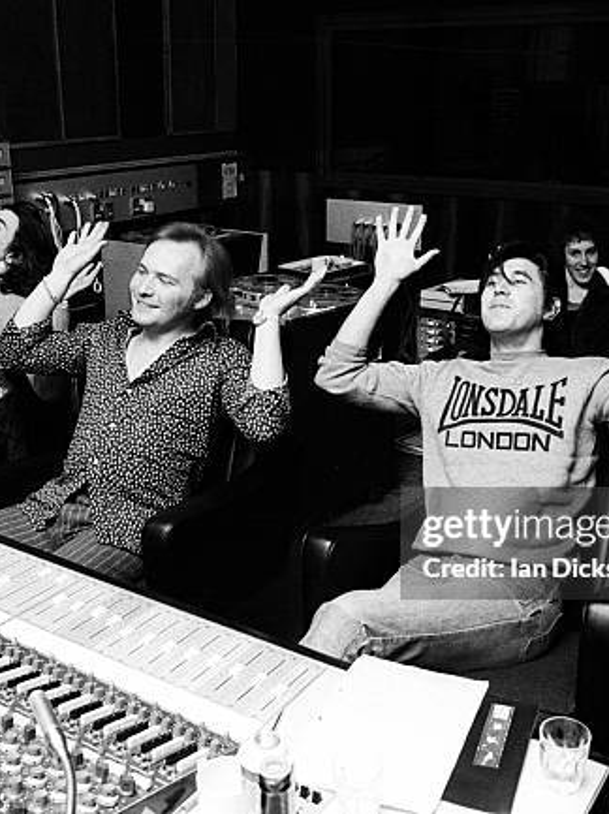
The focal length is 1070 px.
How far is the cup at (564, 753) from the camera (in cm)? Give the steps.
Edge pixels: (564, 715), (564, 791)
Actual size ~ 9.3 cm
Apparent size = 791 - 715 = 76 px
Distance = focal length * actual size / apparent size = 1070 * 9.3 / 76 = 130.9 cm
